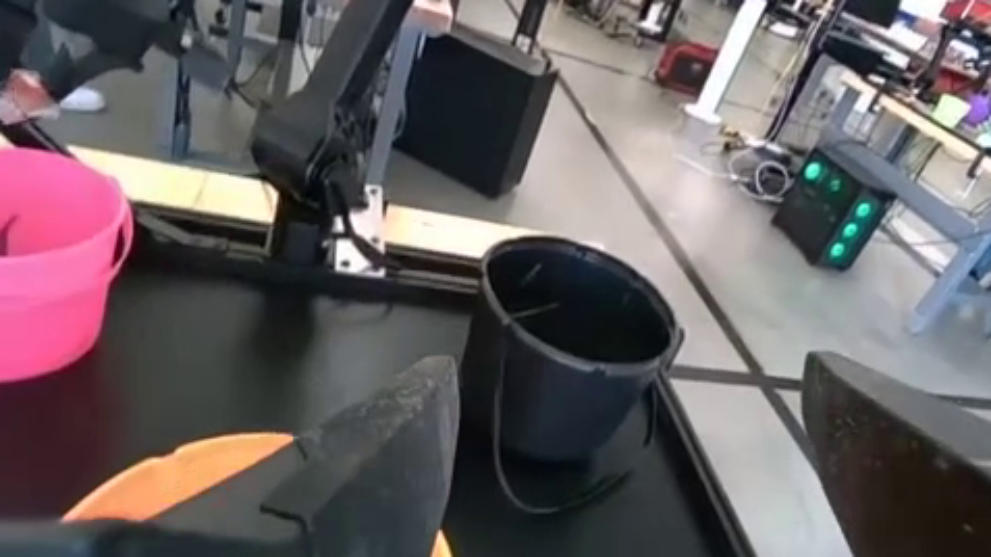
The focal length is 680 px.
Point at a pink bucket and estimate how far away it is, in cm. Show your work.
Position in the image: (11, 219)
Opposite edges: (13, 150), (13, 379)
Size in pixels = 379 − 150 = 229 px
Physical size ≈ 17.0 cm
Depth = focal length × physical size ÷ size in pixels = 680 × 17.0 ÷ 229 = 50.5 cm
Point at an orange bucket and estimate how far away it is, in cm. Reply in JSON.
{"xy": [158, 483], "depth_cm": 31.2}
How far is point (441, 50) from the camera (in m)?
2.642
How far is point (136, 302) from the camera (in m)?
0.572
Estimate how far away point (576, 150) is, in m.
3.699
